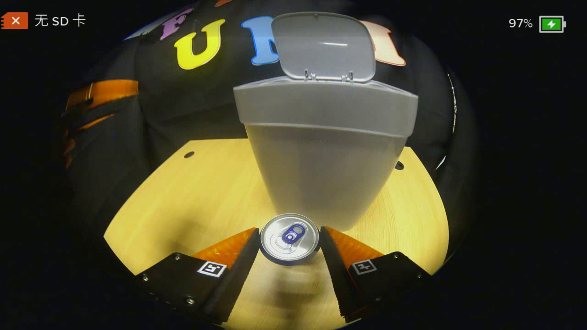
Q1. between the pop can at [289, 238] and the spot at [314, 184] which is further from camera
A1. the spot at [314, 184]

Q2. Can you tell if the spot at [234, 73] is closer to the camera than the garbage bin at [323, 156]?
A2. no

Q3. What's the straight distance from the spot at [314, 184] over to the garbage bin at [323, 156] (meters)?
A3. 0.050 m

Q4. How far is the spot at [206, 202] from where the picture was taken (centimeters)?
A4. 33.4 cm

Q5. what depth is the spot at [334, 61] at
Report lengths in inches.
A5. 7.8 in

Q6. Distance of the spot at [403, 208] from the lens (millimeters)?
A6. 282 mm

